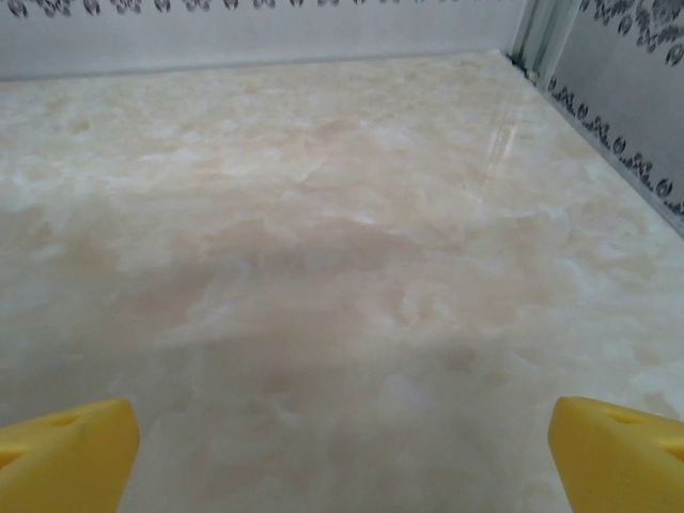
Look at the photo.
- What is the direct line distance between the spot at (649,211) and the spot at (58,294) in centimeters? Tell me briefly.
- Just about 33.9cm.
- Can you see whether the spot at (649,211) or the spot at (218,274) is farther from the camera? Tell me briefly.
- The spot at (649,211), by depth.
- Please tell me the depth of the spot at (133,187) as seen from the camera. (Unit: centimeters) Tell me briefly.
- 26.4cm from the camera.
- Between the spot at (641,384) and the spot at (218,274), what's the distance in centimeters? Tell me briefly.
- roughly 20.4cm
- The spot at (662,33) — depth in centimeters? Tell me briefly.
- 31.8cm, roughly.
